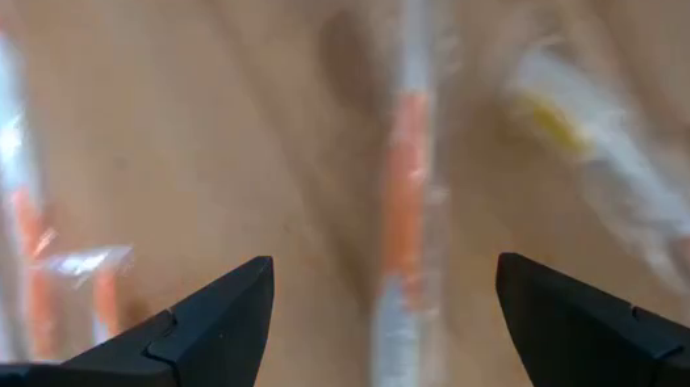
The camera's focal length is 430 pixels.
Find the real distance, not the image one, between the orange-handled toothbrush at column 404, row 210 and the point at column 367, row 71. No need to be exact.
Estimated: 4 cm.
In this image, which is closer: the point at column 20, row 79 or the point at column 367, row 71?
Looks like the point at column 367, row 71.
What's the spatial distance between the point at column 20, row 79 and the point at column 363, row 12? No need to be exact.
12 cm
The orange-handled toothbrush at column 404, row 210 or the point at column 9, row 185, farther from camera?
The point at column 9, row 185, I'd say.
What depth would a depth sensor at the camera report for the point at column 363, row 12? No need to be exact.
The camera is 12 cm from the point at column 363, row 12.
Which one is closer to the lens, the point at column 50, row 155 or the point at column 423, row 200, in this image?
The point at column 423, row 200 is closer.
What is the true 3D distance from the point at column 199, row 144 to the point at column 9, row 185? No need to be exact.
Looks like 7 cm.
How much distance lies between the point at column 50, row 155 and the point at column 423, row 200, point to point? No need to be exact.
roughly 13 cm
